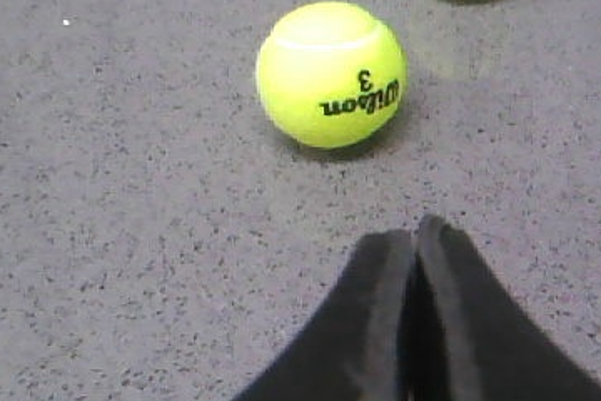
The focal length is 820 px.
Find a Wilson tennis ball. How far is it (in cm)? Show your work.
Pixel: (331, 65)
Endpoints: (287, 134), (373, 15)
Size in the image = √((373 − 287)² + (134 − 15)²) = 147 px
Actual size ≈ 6.6 cm
Distance from the camera = focal length × actual size / size in the image = 820 × 6.6 / 147 = 36.8 cm
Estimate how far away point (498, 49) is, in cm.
46.2
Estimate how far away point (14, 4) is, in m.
0.496
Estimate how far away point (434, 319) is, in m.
0.096
